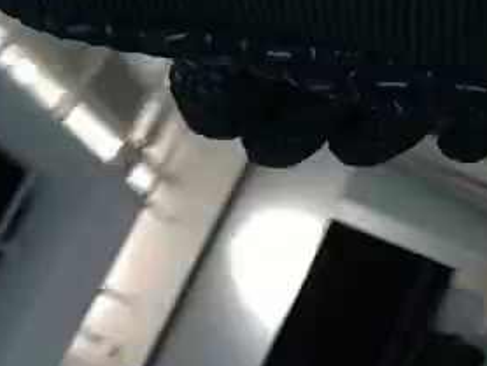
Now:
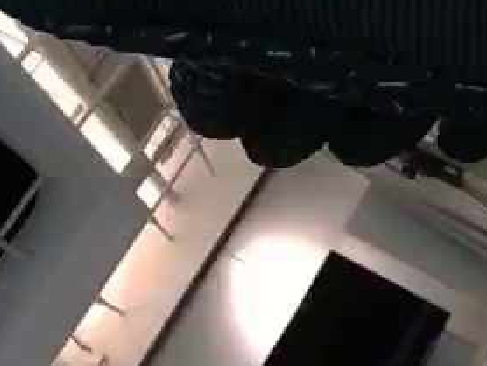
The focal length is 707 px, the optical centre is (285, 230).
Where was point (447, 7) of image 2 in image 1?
on the gripper
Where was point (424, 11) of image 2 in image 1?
on the gripper
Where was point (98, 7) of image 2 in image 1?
on the gripper
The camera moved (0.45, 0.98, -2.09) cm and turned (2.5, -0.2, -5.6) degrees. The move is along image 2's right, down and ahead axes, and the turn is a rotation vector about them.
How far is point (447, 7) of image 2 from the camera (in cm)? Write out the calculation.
In image 1: it moves with the camera, so can't triangulate
Depth ≈ 6.3 cm
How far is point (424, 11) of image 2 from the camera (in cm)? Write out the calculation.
In image 1: it moves with the camera, so can't triangulate
Depth ≈ 6.4 cm
